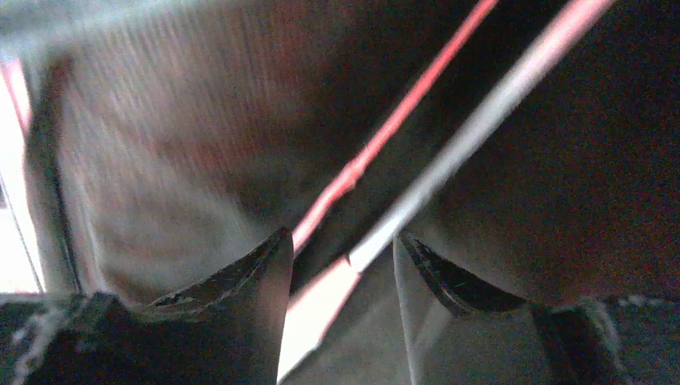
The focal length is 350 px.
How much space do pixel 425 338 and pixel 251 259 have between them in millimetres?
55

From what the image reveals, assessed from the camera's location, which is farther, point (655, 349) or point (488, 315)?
point (488, 315)

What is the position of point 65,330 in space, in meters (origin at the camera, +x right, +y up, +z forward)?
(-0.027, -0.014, 0.034)

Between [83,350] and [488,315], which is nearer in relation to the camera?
[83,350]

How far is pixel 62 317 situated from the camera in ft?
0.114

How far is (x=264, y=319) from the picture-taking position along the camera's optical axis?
98 mm

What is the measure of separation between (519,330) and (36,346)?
52 mm

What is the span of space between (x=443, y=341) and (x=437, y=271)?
0.024 meters

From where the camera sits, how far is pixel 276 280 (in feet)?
0.377

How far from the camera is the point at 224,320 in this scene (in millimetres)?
68

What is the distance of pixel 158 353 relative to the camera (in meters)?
0.050

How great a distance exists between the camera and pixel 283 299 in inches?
4.96

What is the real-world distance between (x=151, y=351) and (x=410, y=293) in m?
0.078

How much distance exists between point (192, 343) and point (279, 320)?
0.070 m

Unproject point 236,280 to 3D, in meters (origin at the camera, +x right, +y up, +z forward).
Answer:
(-0.027, -0.023, 0.091)

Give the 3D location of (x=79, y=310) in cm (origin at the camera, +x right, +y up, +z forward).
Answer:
(-2.8, -1.2, 3.7)

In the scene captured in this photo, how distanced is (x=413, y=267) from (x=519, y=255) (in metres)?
0.079

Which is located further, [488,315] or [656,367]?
[488,315]

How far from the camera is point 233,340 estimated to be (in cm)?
7.3

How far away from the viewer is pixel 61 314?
3.5 cm

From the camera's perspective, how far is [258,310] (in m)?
0.093
